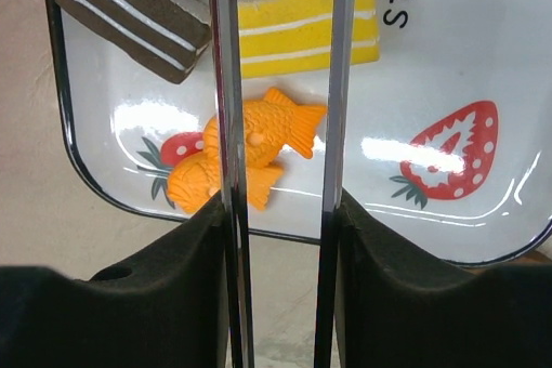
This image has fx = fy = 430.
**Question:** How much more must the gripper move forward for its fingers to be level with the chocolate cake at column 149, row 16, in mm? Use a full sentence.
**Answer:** Counting only the direction the gripper points, the chocolate cake at column 149, row 16 is ahead of the jaw tips by 76 mm.

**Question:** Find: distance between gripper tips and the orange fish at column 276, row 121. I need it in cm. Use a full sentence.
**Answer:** The distance separating the orange fish at column 276, row 121 from the fingertips is 7 cm.

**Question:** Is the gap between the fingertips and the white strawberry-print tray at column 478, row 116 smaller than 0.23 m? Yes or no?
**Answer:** yes

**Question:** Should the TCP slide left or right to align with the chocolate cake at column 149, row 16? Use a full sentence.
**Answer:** To reach the chocolate cake at column 149, row 16, the hand has to go left.

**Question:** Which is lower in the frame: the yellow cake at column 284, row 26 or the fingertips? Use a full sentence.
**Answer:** The fingertips are lower in the frame.

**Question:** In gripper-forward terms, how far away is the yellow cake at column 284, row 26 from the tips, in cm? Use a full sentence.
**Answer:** Along the gripper's pointing direction, the yellow cake at column 284, row 26 lies ahead of the fingertips by 7 cm.

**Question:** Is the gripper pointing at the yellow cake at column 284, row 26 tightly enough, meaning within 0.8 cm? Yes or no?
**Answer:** no

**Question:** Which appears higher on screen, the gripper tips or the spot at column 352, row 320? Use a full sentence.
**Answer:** In the photo, the gripper tips appear higher than the spot at column 352, row 320.

